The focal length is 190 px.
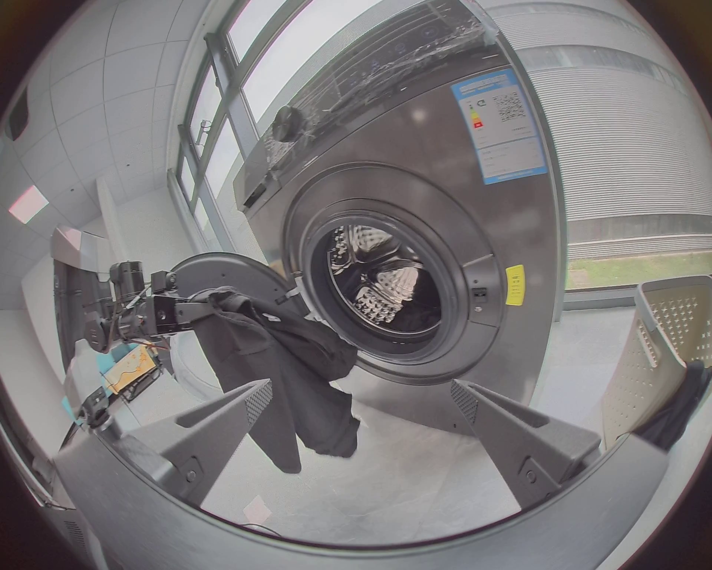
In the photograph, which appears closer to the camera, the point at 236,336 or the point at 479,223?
the point at 479,223

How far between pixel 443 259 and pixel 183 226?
4.234 m

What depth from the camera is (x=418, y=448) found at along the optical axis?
0.429 metres

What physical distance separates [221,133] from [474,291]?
240.9 centimetres

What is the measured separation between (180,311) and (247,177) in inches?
12.63

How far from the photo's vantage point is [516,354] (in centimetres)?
22.6

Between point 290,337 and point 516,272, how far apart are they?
30.5cm

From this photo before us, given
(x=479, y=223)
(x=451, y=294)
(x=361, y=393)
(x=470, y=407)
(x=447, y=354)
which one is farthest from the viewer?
(x=361, y=393)

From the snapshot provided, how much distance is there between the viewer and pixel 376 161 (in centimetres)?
21.4

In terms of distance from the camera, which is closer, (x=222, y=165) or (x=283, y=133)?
(x=283, y=133)

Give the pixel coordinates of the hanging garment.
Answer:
(290, 371)

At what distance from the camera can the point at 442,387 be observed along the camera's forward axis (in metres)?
0.347

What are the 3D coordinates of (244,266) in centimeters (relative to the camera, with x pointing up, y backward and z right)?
(4.2, -39.9, -25.2)

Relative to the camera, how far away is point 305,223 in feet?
1.145

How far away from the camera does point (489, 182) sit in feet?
0.520

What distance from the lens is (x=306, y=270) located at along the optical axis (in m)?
0.418

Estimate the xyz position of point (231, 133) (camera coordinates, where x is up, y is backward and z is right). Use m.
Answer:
(1.406, -1.297, -1.159)

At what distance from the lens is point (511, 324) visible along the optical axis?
0.214m
